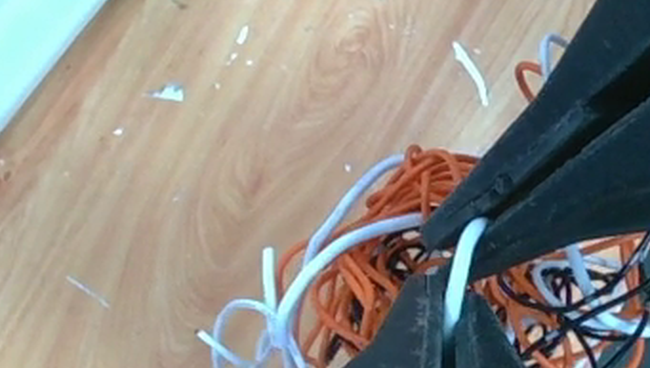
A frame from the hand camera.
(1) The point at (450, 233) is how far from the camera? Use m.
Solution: The depth is 0.146 m.
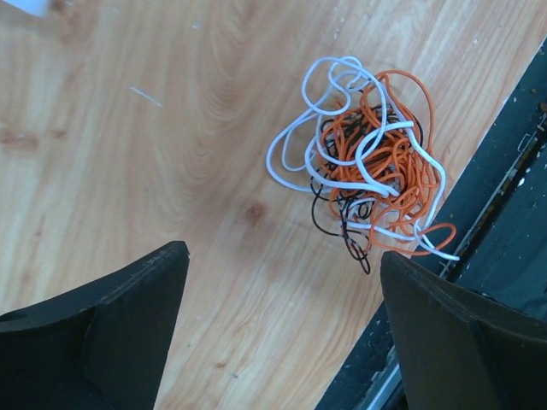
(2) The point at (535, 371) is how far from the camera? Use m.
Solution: The depth is 0.055 m.
